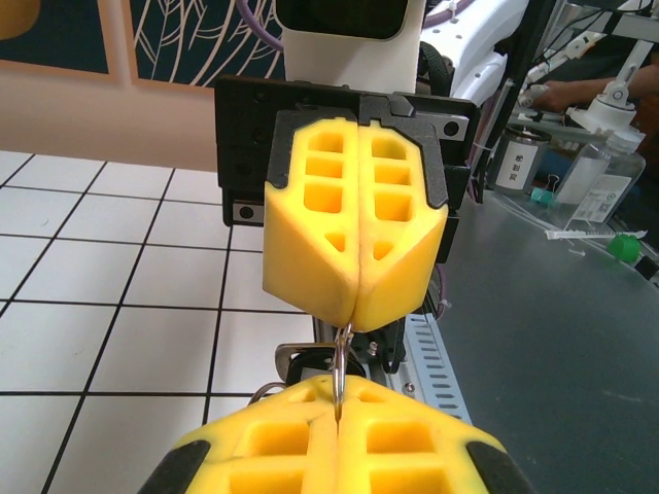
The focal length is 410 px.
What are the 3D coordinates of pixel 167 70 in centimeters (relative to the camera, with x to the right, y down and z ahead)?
(-24.2, -27.0, 61.1)

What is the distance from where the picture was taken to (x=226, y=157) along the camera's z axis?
6.16 inches

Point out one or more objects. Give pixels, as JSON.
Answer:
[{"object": "thin silvery metal ring", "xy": [339, 360]}]

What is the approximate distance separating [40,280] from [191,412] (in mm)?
226

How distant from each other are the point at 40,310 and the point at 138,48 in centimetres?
40.4

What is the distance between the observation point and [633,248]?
633 mm

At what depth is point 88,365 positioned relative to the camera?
0.354 metres

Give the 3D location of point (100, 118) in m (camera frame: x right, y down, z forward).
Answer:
(-0.360, -0.207, 0.641)

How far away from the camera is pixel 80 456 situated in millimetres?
298

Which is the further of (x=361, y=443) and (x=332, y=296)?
(x=332, y=296)

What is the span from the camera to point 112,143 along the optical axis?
2.173 ft

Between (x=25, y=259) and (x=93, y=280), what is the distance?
0.082 m

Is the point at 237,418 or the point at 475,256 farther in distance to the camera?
the point at 475,256

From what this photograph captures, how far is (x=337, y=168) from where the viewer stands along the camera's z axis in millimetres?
115

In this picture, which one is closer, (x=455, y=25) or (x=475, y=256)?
(x=455, y=25)

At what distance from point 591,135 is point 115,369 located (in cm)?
121.2

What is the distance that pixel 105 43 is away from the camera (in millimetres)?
582

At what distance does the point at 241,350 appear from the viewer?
394 mm
